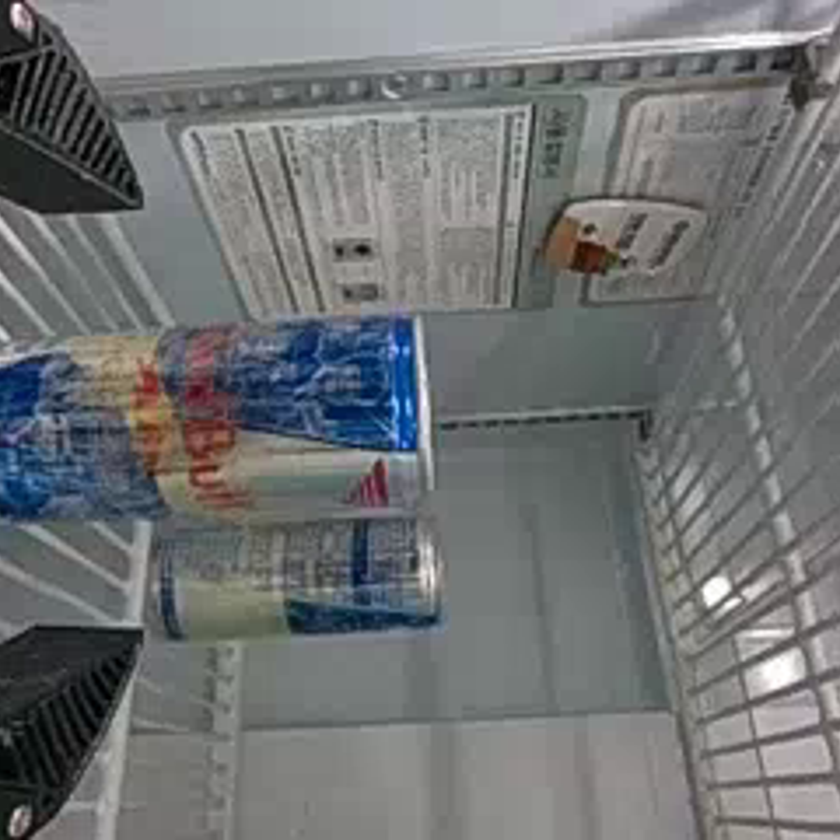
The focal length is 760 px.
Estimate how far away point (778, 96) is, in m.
0.292
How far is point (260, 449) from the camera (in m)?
0.190
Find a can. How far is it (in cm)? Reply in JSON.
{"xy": [313, 579], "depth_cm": 33.1}
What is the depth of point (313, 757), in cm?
45.1
